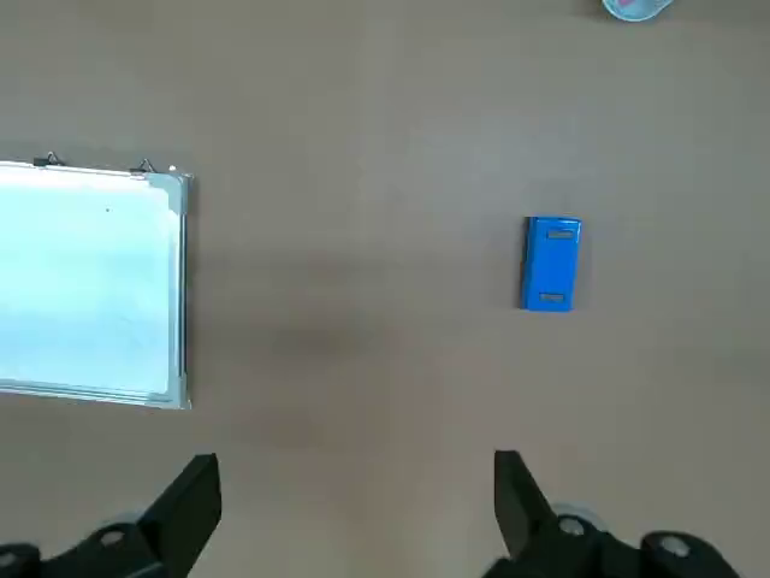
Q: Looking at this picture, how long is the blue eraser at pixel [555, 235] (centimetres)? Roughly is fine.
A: About 11 centimetres, I think.
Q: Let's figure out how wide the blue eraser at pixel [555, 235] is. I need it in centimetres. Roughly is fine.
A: roughly 6 centimetres
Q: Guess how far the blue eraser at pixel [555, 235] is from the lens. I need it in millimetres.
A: 524 millimetres or so.
